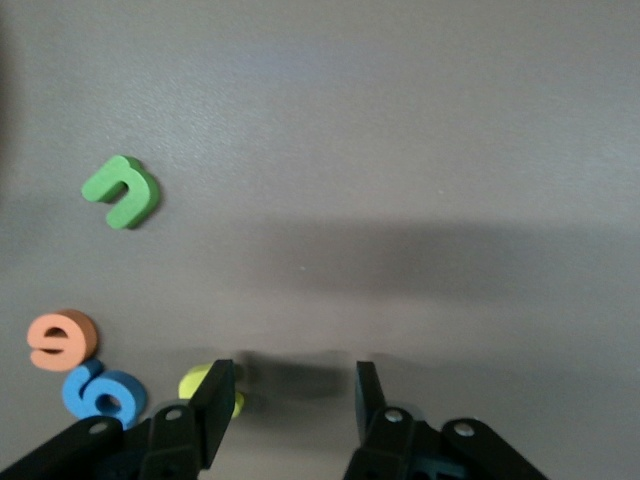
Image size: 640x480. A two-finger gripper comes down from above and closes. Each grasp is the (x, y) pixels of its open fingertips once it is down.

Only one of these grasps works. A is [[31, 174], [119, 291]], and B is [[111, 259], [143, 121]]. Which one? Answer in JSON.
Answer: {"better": "B", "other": "misses"}

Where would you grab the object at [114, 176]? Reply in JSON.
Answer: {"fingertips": [[87, 228], [169, 155]]}

